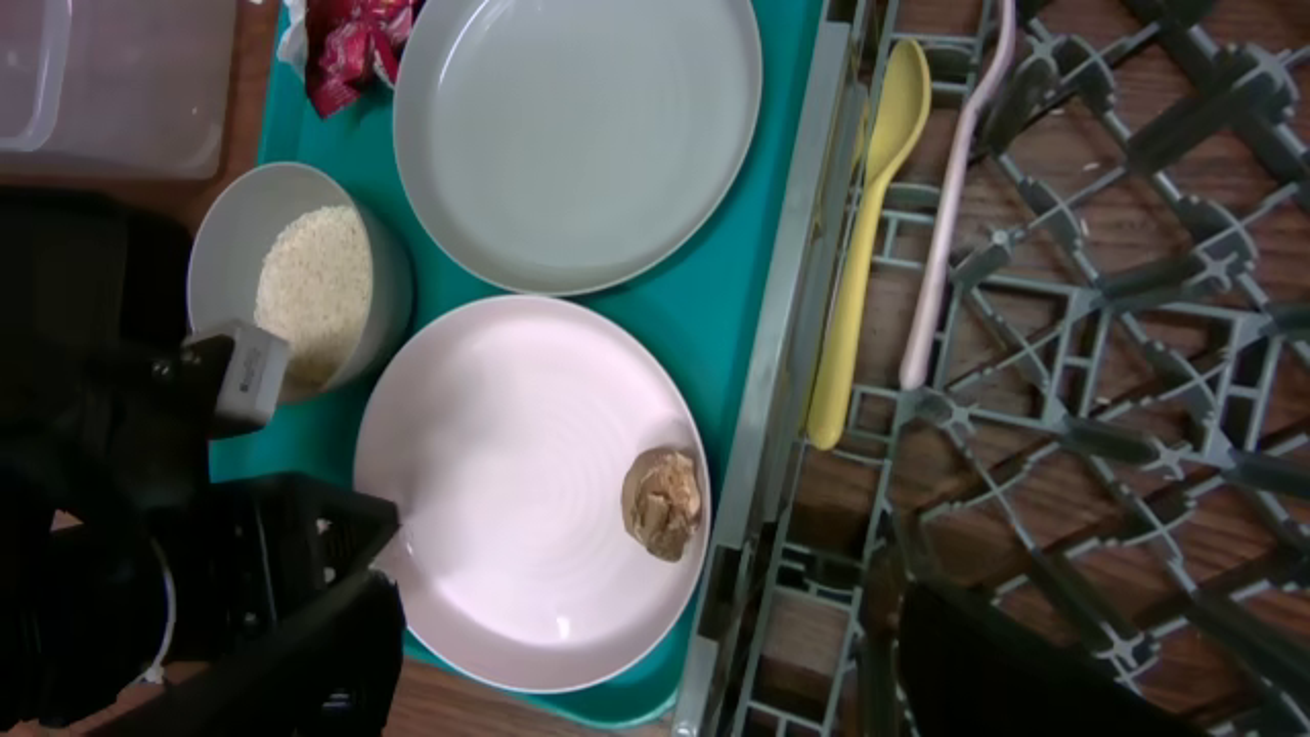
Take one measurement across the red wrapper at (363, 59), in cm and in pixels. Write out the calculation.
Physical size ~ 4.4 cm
Opposite edges: (308, 59), (398, 59)
Size in pixels = 398 - 308 = 90 px
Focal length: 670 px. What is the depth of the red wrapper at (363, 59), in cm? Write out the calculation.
Distance = focal length * physical size / size in pixels = 670 * 4.4 / 90 = 32.8 cm
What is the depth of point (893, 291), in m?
0.279
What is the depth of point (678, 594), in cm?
29.4
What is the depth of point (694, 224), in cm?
30.0
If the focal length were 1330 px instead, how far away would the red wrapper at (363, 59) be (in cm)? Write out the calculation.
Distance = focal length * physical size / size in pixels = 1330 * 4.4 / 90 = 65.0 cm
